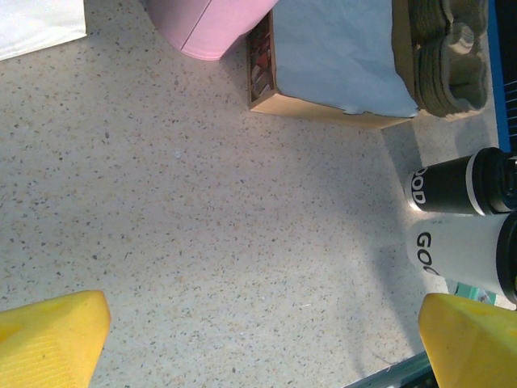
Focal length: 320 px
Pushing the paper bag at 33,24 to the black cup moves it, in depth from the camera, farther
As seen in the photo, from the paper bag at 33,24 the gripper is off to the right.
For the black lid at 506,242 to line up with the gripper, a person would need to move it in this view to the left.
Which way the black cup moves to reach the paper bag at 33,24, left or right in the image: left.
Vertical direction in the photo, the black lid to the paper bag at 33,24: up.
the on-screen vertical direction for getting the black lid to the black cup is up
